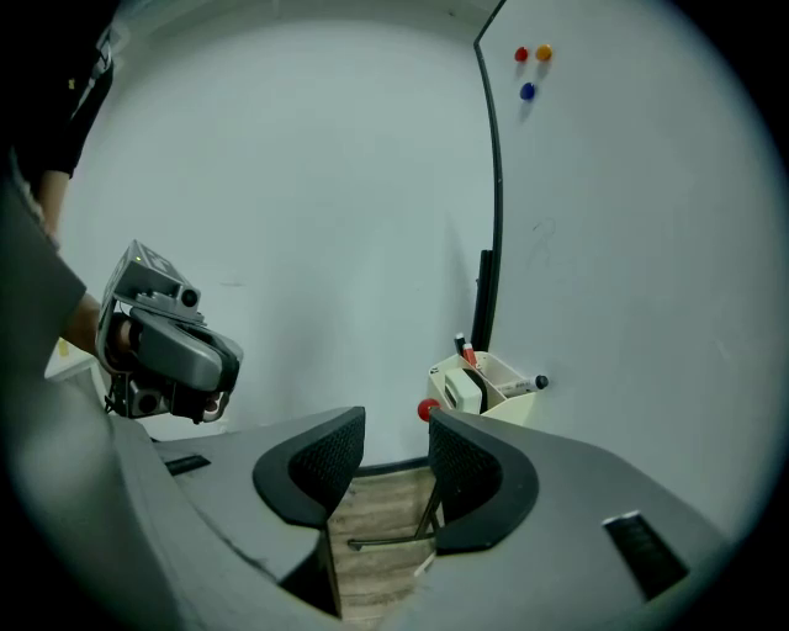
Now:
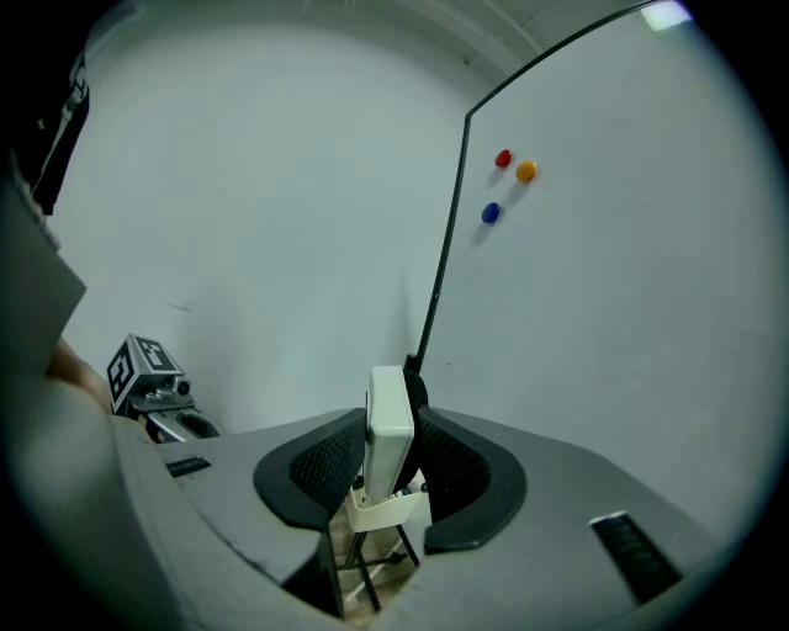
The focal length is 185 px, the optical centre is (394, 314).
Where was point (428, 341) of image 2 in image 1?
[502, 227]
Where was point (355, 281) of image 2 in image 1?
[402, 229]
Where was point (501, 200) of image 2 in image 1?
[532, 79]
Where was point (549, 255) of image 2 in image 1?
[587, 92]
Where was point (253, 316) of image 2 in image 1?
[306, 278]
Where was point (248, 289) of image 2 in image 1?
[297, 252]
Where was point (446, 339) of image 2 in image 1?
[524, 208]
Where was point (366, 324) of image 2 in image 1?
[420, 271]
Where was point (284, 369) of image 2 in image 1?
[343, 327]
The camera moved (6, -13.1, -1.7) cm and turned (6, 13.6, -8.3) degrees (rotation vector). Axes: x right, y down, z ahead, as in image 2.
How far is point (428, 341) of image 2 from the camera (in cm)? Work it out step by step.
In image 1: (502, 227)
Lens distortion: too large to triangulate
Estimated depth ~ 30.8 cm
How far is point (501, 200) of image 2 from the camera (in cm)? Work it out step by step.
In image 1: (532, 79)
Lens distortion: too large to triangulate
Estimated depth ~ 20.3 cm
